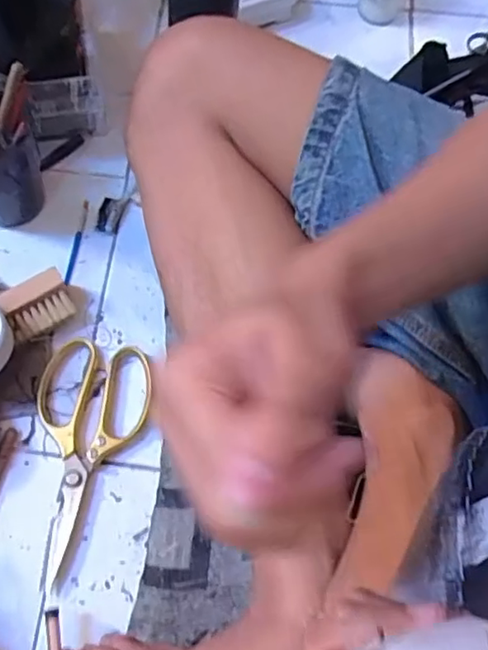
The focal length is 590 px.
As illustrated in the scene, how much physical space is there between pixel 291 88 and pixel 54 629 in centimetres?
42.3

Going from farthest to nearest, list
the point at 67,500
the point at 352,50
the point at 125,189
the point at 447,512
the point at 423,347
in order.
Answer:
the point at 352,50, the point at 125,189, the point at 67,500, the point at 423,347, the point at 447,512

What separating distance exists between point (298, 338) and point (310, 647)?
0.125m

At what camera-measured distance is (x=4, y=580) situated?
433 mm

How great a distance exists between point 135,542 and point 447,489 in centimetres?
25.3

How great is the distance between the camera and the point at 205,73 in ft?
1.412

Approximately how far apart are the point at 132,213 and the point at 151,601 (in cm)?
36.0

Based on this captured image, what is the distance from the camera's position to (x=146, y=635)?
1.364 feet

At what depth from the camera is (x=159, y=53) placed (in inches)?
17.00

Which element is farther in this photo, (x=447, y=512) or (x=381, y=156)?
(x=381, y=156)

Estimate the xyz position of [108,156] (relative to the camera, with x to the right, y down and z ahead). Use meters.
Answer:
(-0.146, -0.179, 0.631)

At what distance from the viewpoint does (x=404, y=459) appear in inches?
15.52

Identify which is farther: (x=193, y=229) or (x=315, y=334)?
(x=193, y=229)

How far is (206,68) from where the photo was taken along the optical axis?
43.0 cm

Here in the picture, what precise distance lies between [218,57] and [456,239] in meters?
0.229

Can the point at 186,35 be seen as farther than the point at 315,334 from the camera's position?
Yes

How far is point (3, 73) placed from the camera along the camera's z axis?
1.689ft

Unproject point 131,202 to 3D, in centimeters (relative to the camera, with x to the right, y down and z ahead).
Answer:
(-11.4, -12.2, 59.5)

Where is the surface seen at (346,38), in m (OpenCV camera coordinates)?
(0.122, -0.349, 0.762)

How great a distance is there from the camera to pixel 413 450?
0.396m

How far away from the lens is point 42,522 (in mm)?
451

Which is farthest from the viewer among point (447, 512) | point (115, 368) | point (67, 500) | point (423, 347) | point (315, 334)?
point (115, 368)

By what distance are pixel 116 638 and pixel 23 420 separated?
0.192 meters
